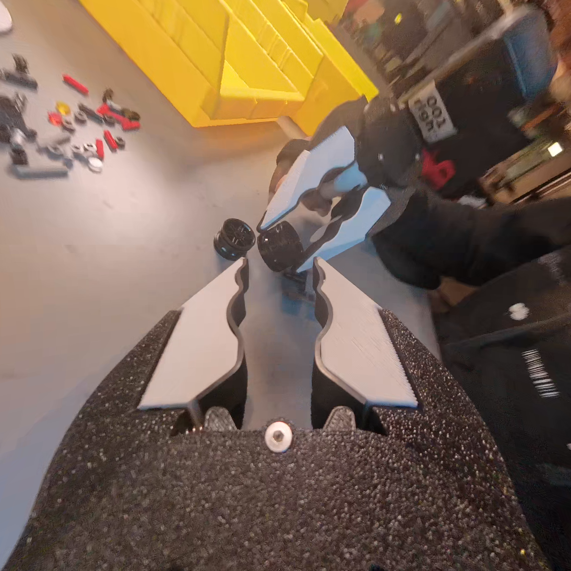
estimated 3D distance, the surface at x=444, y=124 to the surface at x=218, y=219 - 7.6 inches
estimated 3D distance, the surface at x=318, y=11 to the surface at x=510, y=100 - 34.1 inches
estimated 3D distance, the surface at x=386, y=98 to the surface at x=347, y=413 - 9.0 inches
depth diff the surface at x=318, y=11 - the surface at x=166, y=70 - 17.7 inches
